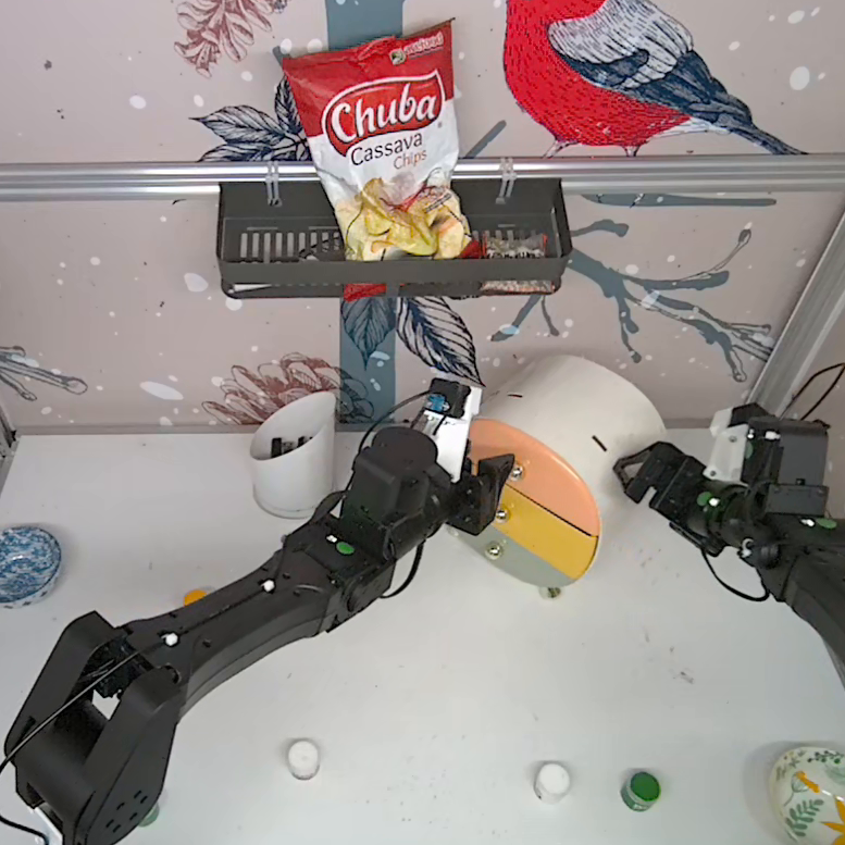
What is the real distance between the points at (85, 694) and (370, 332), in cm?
79.6
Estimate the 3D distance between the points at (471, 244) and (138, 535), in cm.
57.7
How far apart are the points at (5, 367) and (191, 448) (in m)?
0.297
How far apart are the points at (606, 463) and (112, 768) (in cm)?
62.3
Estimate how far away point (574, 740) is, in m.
0.916
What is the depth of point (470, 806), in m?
0.860
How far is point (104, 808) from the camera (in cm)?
47.9
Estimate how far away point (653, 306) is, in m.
1.144
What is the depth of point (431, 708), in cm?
93.4
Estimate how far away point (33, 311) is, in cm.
111.9
